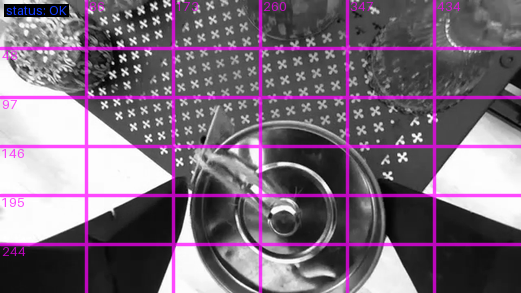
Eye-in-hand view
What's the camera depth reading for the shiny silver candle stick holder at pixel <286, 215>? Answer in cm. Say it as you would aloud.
nine centimetres
